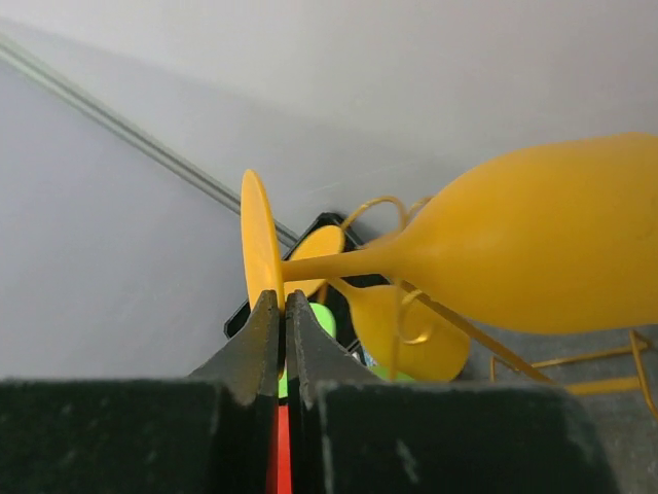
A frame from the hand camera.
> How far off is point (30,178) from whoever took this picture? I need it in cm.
~75.7cm.
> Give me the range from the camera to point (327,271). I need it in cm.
~16.6cm.
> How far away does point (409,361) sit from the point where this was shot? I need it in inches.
~15.4in.
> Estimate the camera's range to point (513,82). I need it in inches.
~15.2in.
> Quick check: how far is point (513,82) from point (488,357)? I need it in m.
~0.369m.
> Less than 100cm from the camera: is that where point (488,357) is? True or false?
True.
